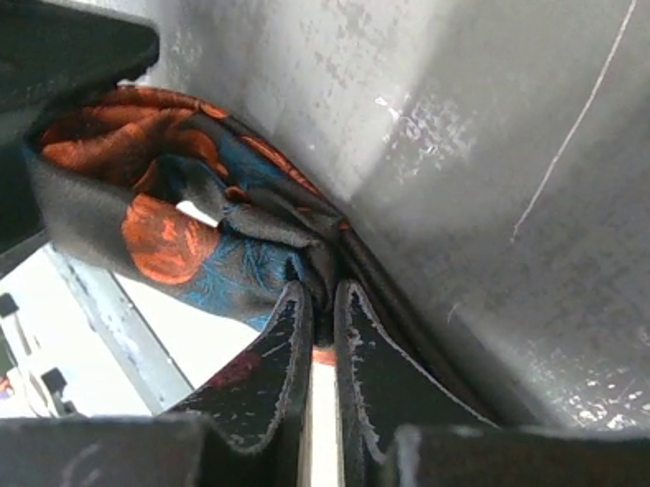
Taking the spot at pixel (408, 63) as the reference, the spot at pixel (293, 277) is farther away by 1.4 in.
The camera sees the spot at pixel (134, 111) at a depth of 6.1 in.
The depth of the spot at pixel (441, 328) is 5.3 in.
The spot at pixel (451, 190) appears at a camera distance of 4.4 in.
